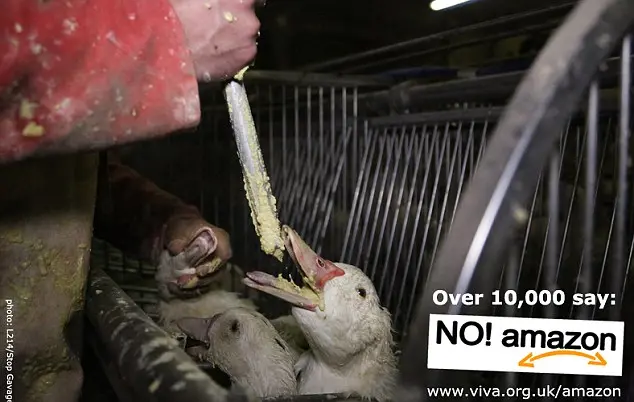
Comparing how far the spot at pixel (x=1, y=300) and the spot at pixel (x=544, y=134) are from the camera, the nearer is the spot at pixel (x=544, y=134).
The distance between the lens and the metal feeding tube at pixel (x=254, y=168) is 1.190 m.
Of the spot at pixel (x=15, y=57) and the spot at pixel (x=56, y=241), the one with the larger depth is the spot at pixel (x=56, y=241).
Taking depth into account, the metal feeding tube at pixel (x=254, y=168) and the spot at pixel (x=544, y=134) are 0.374 m apart.
